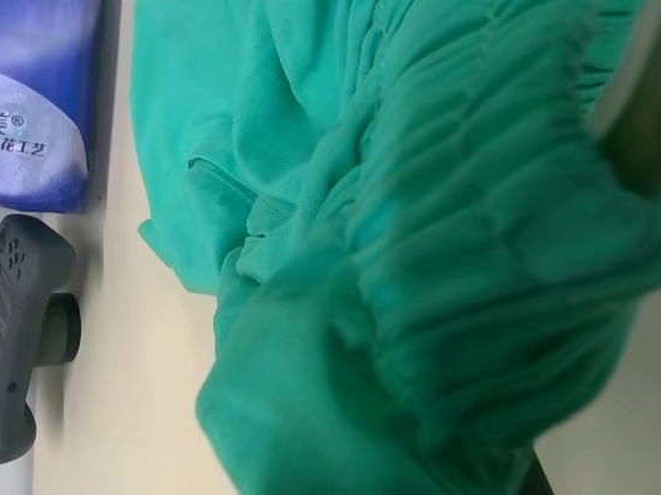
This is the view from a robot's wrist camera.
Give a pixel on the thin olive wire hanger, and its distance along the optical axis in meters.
This image doesn't seem to have a thin olive wire hanger in it.

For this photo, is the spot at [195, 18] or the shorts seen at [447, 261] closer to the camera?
The shorts seen at [447, 261] is closer.

